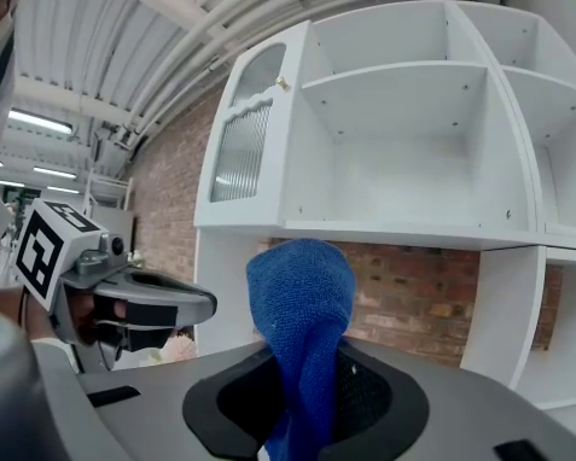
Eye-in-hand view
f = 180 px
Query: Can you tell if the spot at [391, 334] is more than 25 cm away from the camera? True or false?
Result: True
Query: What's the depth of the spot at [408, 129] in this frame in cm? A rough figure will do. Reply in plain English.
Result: Around 40 cm.
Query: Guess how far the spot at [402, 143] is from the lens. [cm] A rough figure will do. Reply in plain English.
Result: It's 43 cm away.
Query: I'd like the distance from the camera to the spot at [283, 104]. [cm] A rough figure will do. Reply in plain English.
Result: It's 35 cm away.
